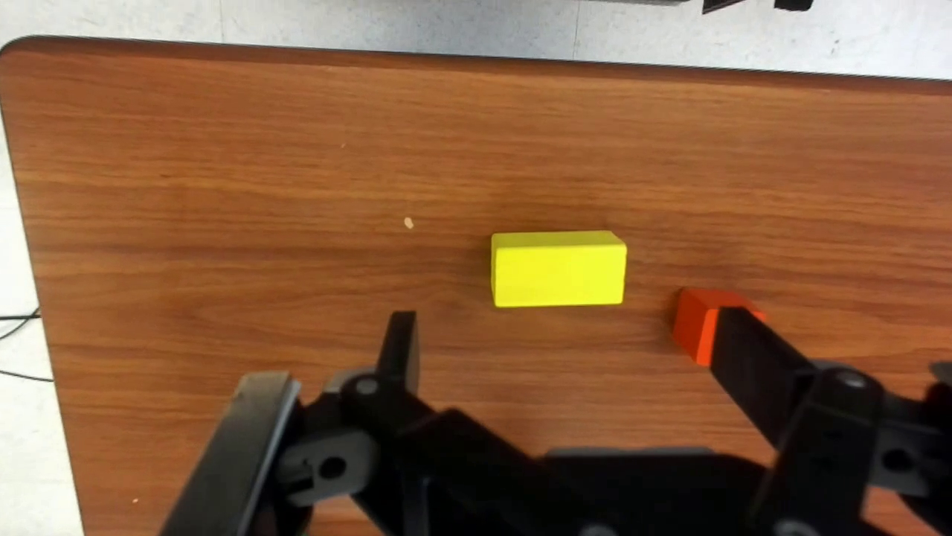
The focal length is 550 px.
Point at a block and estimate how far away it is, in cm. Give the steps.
Pixel: (558, 272)
Endpoints: (490, 270), (626, 267)
Span in pixels = √((626 − 490)² + (270 − 267)²) = 136 px
Physical span ≈ 6.2 cm
Depth = focal length × physical span / span in pixels = 550 × 6.2 / 136 = 25.1 cm
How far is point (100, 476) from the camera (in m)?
0.312
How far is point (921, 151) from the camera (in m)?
0.271
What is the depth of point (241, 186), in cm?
26.4
